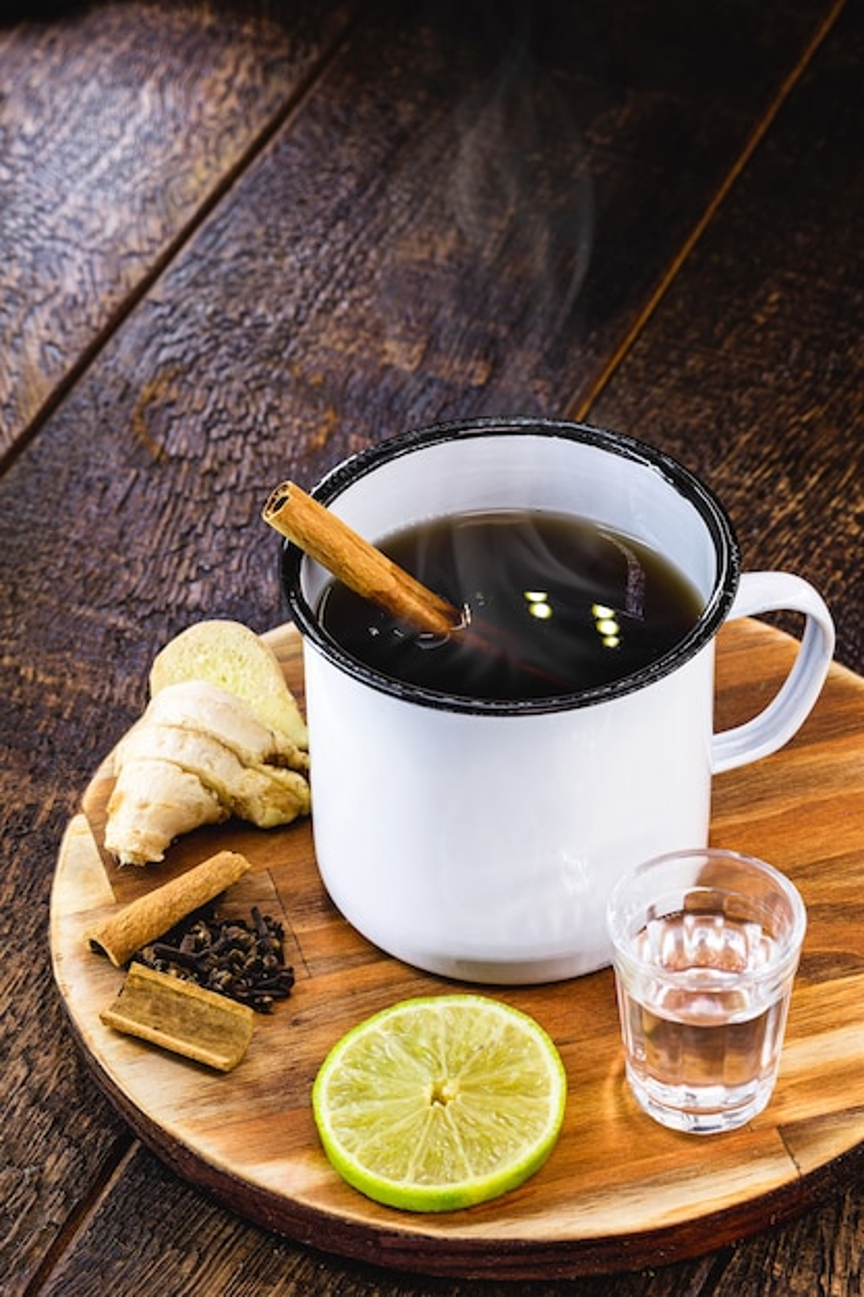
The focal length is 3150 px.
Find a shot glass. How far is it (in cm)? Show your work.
Location: (705, 983)
Edge pixels: (699, 1134), (709, 848)
Size in the image = sqrt((709 - 699)^2 + (1134 - 848)^2) = 286 px
Physical size: about 5.4 cm
Distance from the camera = focal length * physical size / size in the image = 3150 * 5.4 / 286 = 59.5 cm
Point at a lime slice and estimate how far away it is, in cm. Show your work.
Location: (440, 1103)
Edge pixels: (318, 1128), (564, 1076)
Size in the image = sqrt((564 - 318)^2 + (1128 - 1076)^2) = 251 px
Physical size: about 4.7 cm
Distance from the camera = focal length * physical size / size in the image = 3150 * 4.7 / 251 = 59.0 cm
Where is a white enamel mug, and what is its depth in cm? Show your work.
Location: (523, 771)
Edge pixels: (432, 970), (630, 440)
Size in the image = sqrt((630 - 432)^2 + (970 - 440)^2) = 566 px
Physical size: about 11.0 cm
Distance from the camera = focal length * physical size / size in the image = 3150 * 11.0 / 566 = 61.2 cm
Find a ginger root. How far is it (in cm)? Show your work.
Location: (202, 763)
Edge pixels: (106, 831), (293, 699)
Size in the image = sqrt((293 - 106)^2 + (831 - 699)^2) = 229 px
Physical size: about 4.8 cm
Distance from the camera = focal length * physical size / size in the image = 3150 * 4.8 / 229 = 66.0 cm
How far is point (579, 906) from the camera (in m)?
0.616
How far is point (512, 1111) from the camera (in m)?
0.590
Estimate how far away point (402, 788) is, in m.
0.603
